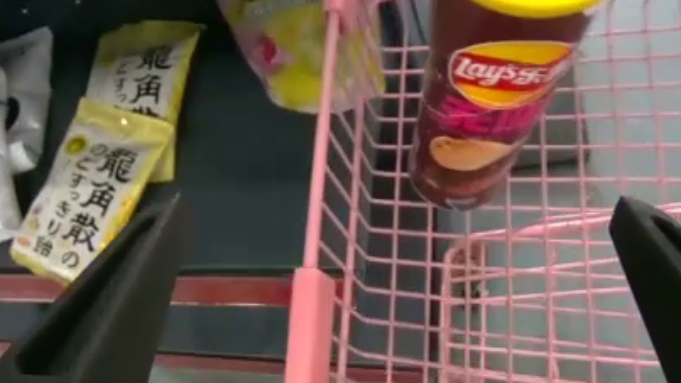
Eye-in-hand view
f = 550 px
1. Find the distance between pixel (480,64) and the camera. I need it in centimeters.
22.2 cm
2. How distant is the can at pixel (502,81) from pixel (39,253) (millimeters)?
511 mm
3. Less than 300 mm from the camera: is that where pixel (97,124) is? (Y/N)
N
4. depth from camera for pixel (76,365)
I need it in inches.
3.0 in
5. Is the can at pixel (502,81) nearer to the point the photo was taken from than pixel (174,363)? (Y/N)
Y
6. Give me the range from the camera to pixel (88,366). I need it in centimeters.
7.7 cm
